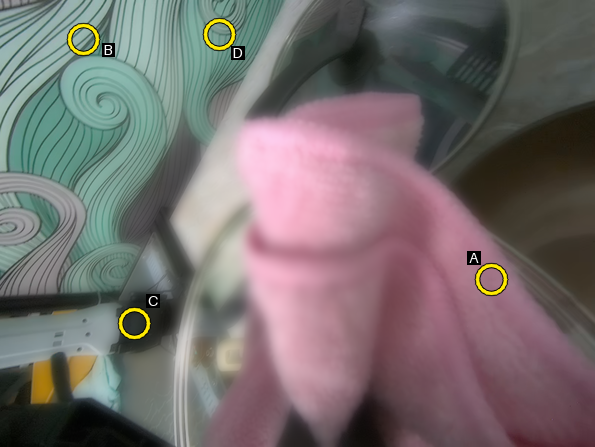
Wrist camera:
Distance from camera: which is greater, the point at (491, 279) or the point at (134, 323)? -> point at (134, 323)
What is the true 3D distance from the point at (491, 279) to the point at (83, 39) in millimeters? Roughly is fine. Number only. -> 670
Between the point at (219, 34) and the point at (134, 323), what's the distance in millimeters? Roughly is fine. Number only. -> 567
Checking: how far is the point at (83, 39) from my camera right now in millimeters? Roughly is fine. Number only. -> 479
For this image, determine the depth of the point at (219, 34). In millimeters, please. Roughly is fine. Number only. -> 577
